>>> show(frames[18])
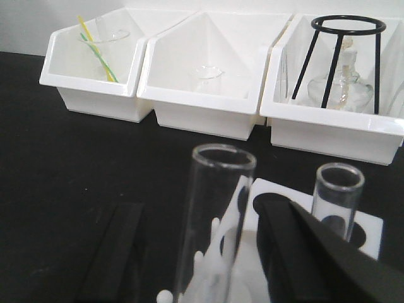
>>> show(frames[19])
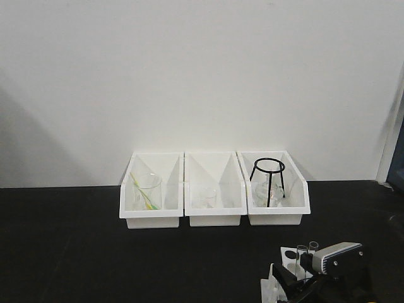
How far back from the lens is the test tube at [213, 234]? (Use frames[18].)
11.2 cm

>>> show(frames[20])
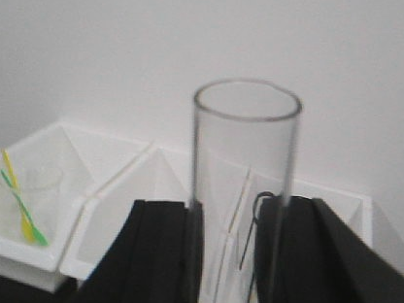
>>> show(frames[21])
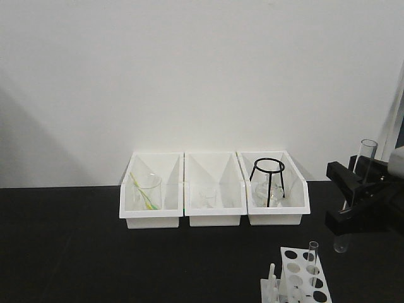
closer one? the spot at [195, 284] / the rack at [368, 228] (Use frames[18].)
the spot at [195, 284]

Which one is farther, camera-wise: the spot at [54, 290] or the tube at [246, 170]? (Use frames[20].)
the spot at [54, 290]

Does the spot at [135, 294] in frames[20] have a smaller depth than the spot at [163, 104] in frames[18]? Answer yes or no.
yes

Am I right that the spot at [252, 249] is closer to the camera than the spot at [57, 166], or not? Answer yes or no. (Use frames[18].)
yes

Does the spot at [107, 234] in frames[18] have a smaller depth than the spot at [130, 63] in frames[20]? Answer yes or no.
yes

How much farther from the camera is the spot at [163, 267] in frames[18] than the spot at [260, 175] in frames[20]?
13.8 cm

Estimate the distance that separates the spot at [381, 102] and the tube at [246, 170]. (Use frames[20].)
53.0 cm

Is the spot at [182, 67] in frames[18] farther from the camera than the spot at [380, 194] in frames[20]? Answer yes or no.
no

